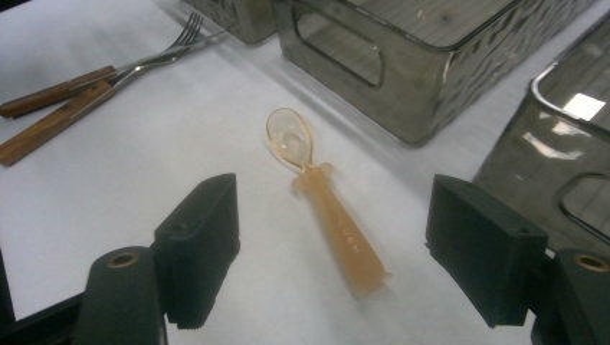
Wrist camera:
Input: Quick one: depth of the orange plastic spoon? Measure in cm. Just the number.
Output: 22.4
